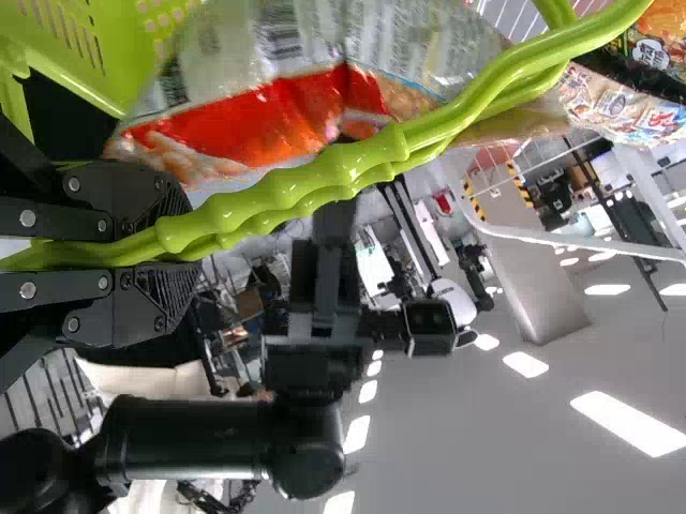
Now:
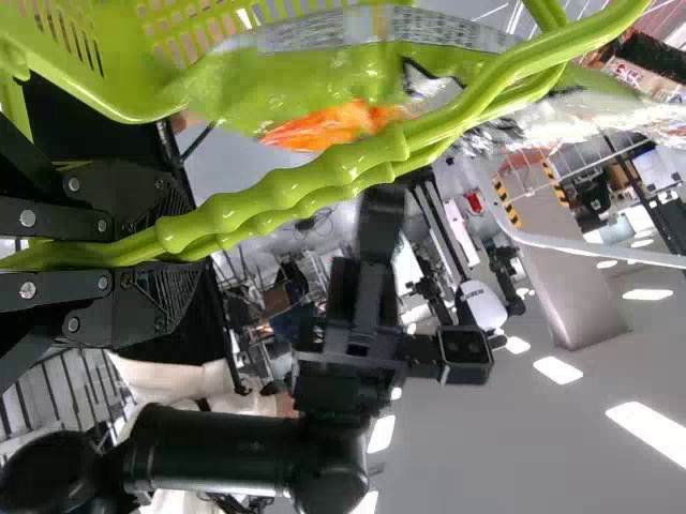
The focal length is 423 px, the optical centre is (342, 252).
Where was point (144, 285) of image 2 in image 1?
on the gripper
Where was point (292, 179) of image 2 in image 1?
moved
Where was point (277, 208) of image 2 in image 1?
moved
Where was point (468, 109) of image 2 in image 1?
moved
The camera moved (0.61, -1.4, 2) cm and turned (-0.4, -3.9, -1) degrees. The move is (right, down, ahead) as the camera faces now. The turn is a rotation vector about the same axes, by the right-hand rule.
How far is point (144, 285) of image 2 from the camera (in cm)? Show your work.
Match in image 1: it moves with the camera, so can't triangulate
Depth by eye ≈ 16.0 cm
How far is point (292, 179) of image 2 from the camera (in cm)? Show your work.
Match in image 1: it moved, so can't triangulate
Depth by eye ≈ 14.7 cm
